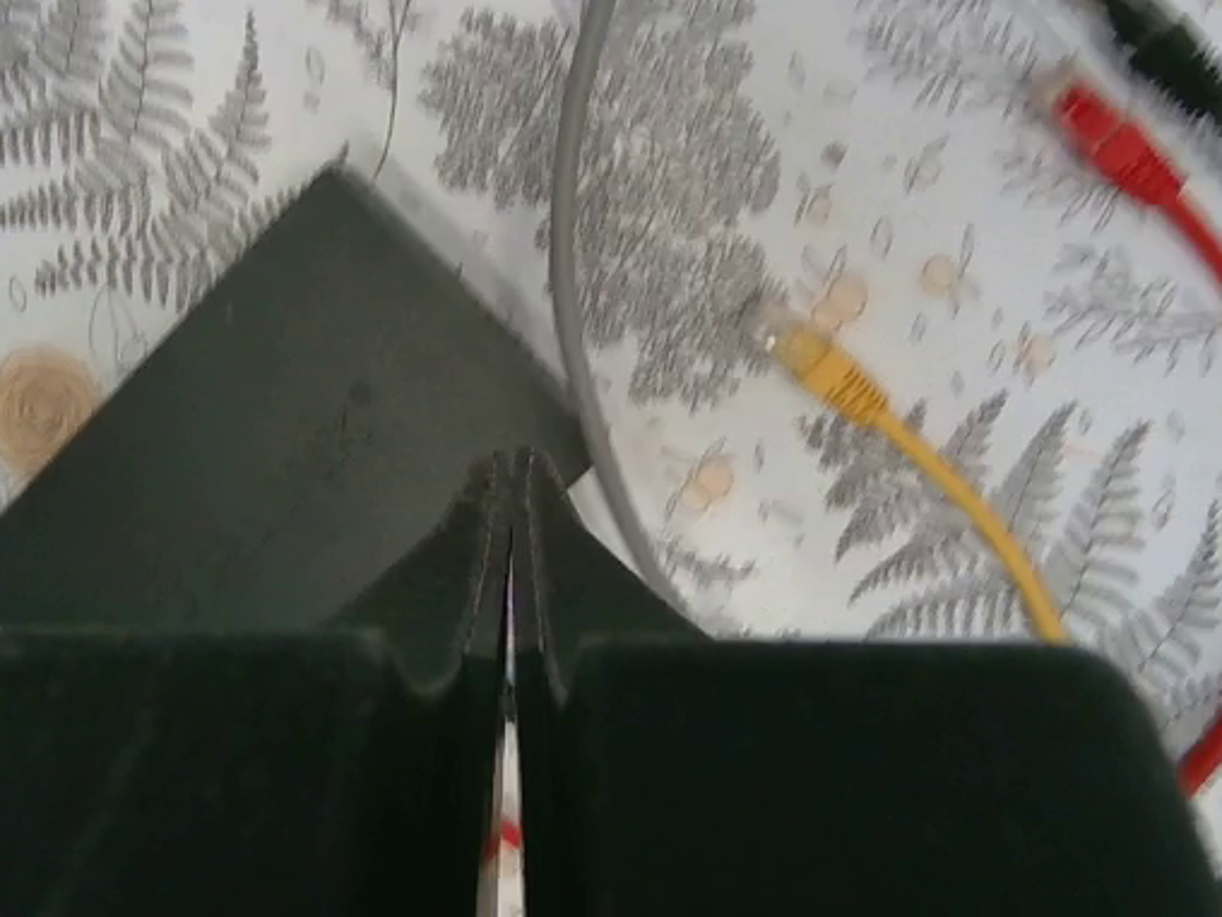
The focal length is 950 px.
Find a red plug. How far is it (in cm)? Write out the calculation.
Location: (1112, 140)
Edges: (1049, 78), (1171, 201)
Size in pixels = sqrt((1171 - 1049)**2 + (201 - 78)**2) = 173 px
Real size ~ 4.2 cm
Distance from the camera = focal length * real size / size in pixels = 950 * 4.2 / 173 = 23.1 cm
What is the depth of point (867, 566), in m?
0.258
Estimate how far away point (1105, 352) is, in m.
0.244
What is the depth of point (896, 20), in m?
0.236
